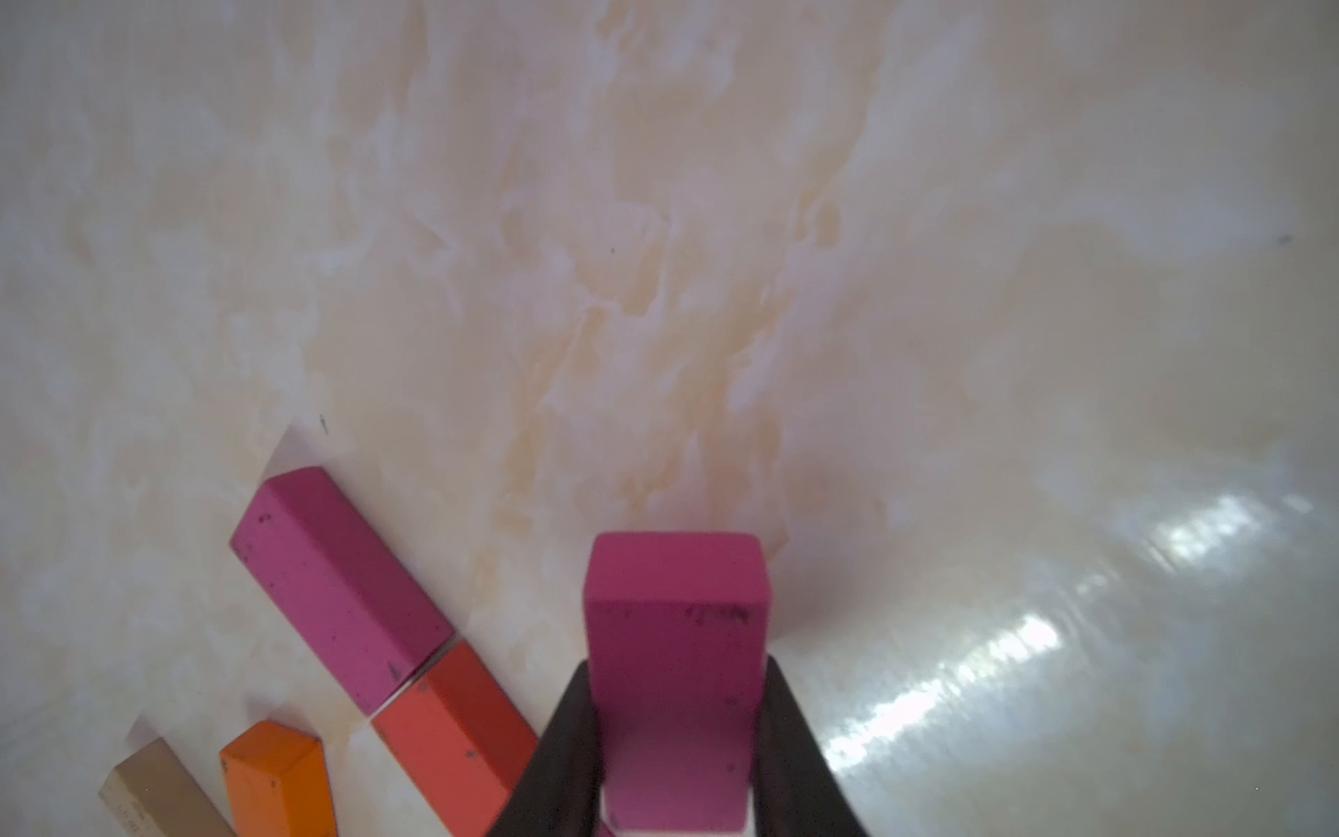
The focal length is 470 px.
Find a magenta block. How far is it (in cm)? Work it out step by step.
Position in the image: (304, 542)
Edge pixels: (259, 488), (411, 674)
Apparent size = sqrt((411 - 259)^2 + (674 - 488)^2) = 240 px
Actual size: about 6.0 cm
Depth = focal length * actual size / apparent size = 470 * 6.0 / 240 = 11.8 cm
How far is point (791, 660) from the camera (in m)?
0.10
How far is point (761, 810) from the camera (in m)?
0.08
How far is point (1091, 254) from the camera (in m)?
0.07
